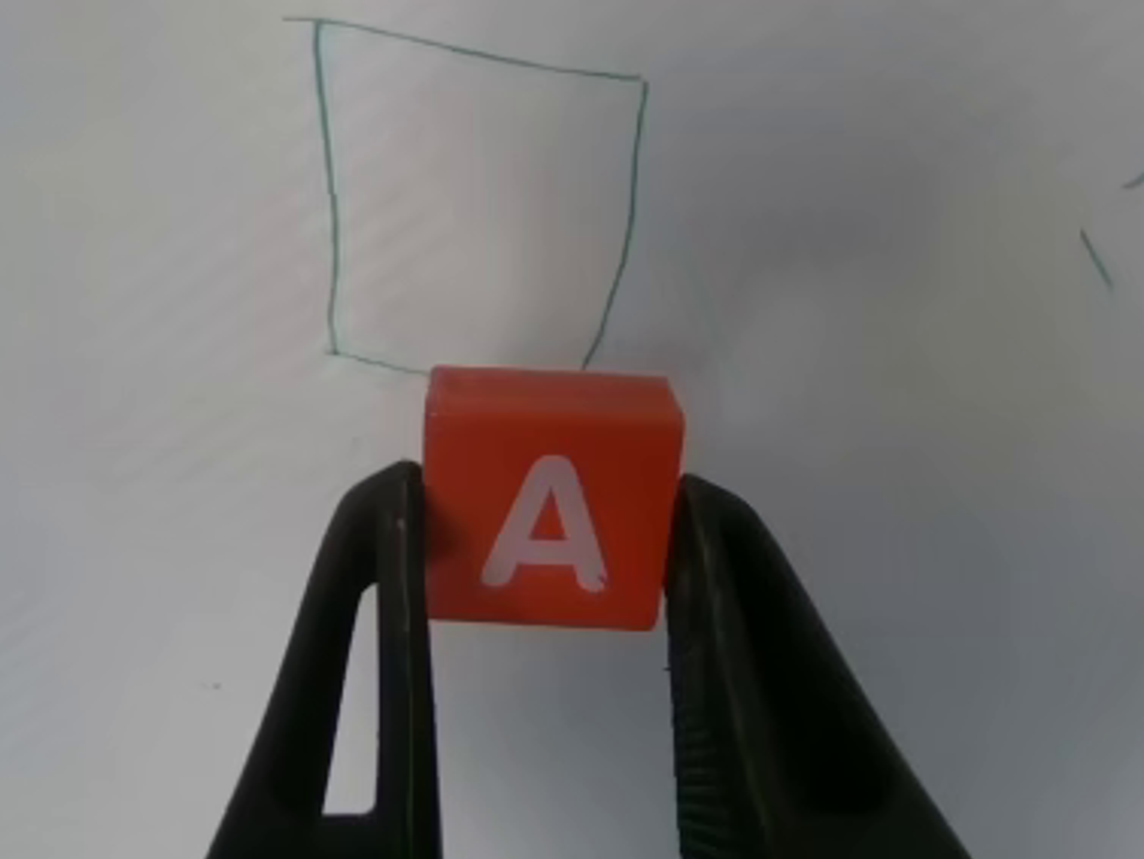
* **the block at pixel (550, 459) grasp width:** 2.9 cm
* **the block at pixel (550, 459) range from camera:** 11.4 cm
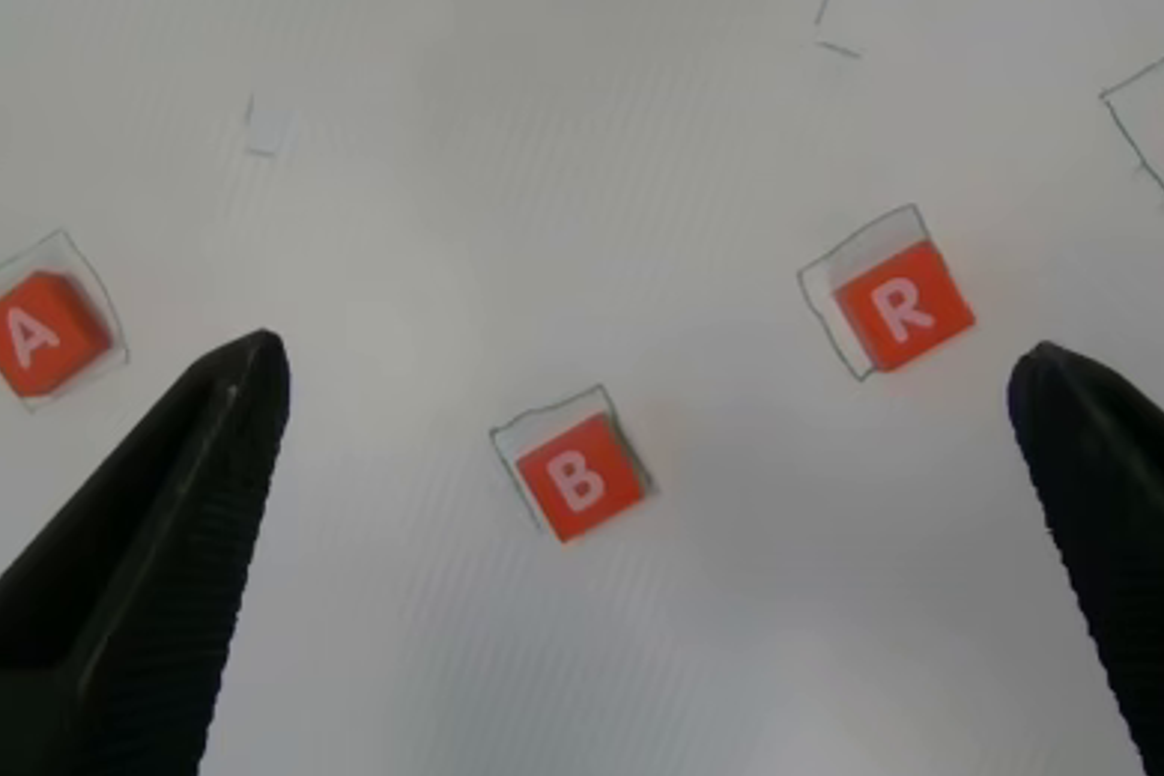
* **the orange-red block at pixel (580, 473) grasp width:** 3.2 cm
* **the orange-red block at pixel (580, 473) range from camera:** 29.4 cm
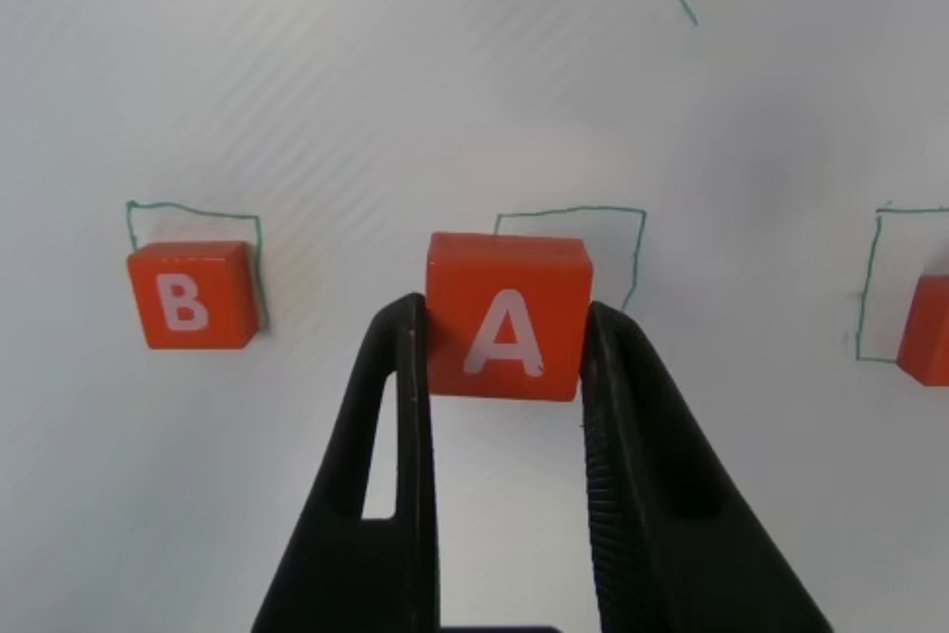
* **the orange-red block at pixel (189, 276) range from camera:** 17.6 cm
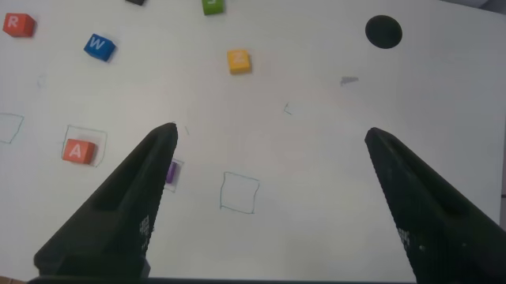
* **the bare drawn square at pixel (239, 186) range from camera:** 35.3 cm
